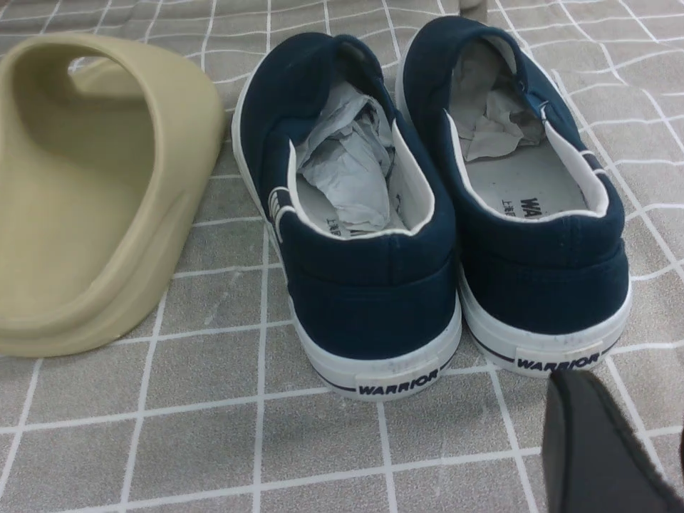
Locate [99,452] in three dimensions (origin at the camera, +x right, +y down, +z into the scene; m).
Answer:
(-0.098, 0.079, 0.266)

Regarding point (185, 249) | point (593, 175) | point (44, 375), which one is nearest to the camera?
point (593, 175)

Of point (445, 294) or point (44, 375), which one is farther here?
point (44, 375)

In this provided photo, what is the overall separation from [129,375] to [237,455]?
0.226ft

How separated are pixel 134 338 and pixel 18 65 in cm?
17.0

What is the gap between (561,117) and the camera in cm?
27.8

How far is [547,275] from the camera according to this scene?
23.1 centimetres

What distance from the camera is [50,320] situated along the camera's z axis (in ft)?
0.953

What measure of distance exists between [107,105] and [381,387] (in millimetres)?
273

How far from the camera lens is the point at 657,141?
1.240ft

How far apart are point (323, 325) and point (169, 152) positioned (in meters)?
0.156

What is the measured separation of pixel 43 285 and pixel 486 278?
0.212m

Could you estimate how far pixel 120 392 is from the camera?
0.286 m

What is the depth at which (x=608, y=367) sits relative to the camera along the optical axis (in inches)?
10.55

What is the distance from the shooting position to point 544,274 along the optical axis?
0.231 metres

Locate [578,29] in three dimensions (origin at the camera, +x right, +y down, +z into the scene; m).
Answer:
(0.181, -0.173, 0.490)

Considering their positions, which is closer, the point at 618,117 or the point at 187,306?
the point at 187,306

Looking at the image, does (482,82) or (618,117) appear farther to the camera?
(618,117)

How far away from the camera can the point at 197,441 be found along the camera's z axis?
264 mm

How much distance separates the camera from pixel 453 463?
0.244 metres

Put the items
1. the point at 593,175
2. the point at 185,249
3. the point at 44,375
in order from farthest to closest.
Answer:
the point at 185,249 → the point at 44,375 → the point at 593,175

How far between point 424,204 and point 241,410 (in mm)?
115

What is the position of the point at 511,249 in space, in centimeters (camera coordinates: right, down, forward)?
(6.1, -0.2, 23.1)
